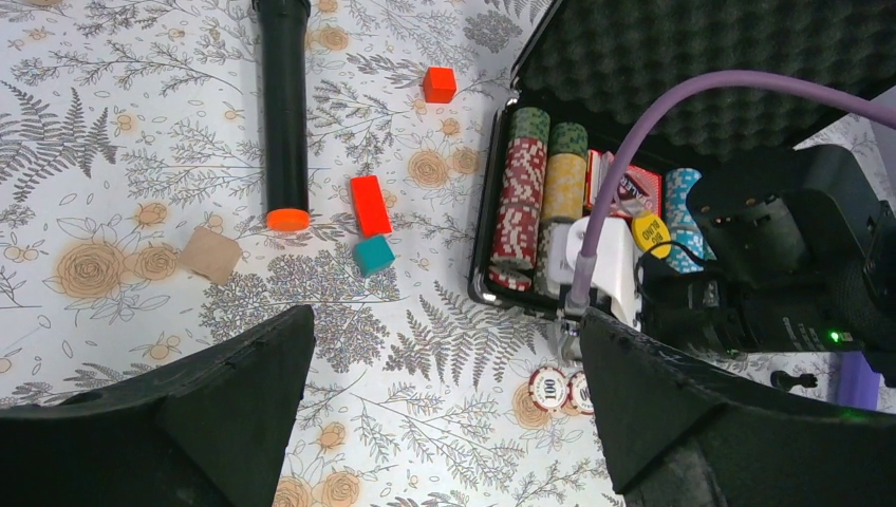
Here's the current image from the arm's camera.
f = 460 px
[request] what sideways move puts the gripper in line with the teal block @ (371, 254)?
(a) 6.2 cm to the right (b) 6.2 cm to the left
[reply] b
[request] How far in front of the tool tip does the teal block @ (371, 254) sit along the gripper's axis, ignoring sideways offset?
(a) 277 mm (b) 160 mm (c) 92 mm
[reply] b
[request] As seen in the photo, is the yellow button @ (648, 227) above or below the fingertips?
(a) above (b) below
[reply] a
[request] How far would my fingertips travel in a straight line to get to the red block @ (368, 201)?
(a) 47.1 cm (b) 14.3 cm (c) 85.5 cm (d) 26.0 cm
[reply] d
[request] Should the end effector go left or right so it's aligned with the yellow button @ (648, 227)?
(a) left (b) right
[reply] b
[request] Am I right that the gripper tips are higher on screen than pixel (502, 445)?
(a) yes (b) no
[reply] a
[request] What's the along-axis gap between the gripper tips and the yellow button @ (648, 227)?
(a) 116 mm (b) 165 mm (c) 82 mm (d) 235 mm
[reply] d
